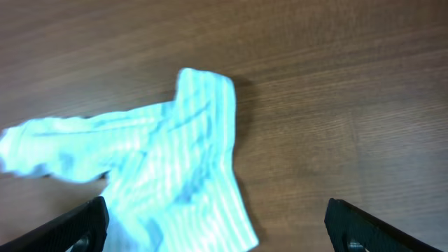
how far forward along the approach axis is the cloth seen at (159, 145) relative to the finger tips
Answer:
13.6 cm
The cloth left of the gripper? (yes/no)
Answer:
yes
